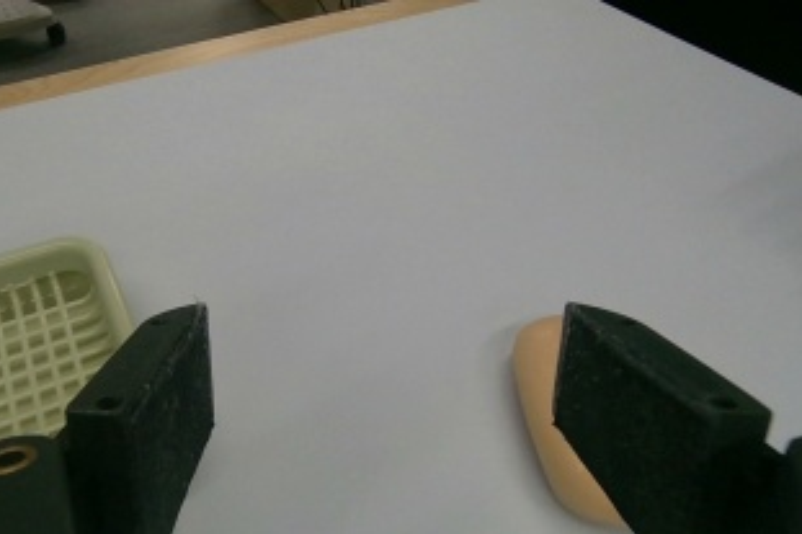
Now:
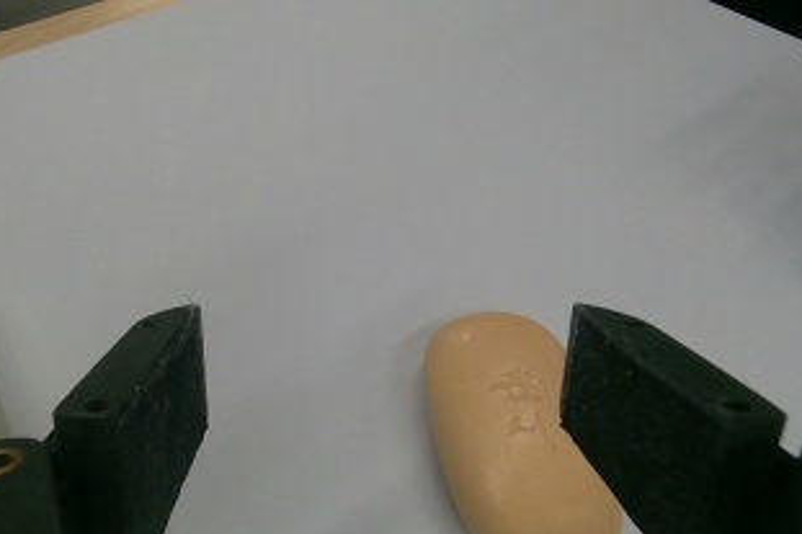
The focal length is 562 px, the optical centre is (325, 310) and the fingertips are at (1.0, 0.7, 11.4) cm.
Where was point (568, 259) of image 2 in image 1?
[633, 279]
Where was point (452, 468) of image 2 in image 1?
[540, 439]
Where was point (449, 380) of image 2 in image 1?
[533, 369]
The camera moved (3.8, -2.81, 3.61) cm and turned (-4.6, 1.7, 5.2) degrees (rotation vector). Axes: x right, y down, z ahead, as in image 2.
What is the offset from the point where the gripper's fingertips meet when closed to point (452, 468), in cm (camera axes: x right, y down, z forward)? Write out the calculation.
Match in image 1: (540, 439)
Lens distortion: small
With the camera's turn undone = (540, 439) rotated by (4.6, -1.7, -5.2) degrees = (527, 373)
Parallax in y = 373 − 468 = -95 px
Pixels from centre = 373 − 310 = 63 px
Depth = (focal length × move down − pixels from centre × move ahead) ÷ parallax = (562 × (-2.81) − 63 × 3.61) ÷ (-95) = (-1579.22 − 227.43) ÷ (-95) = -1806.65 ÷ (-95) = 19.0 cm
Right of the camera = (x − centre x) × depth ÷ focal length = (452 − 325) × 19.0 ÷ 562 = 4.3 cm
Down from the camera = (y − centre y) × depth ÷ focal length = (468 − 310) × 19.0 ÷ 562 = 5.3 cm
From the fingertips = (right, down, depth) − fingertips = (4.3, 5.3, 19.0) − (1.0, 0.7, 11.4) = (3.3, 4.6, 7.6) cm
Between the fingers? no
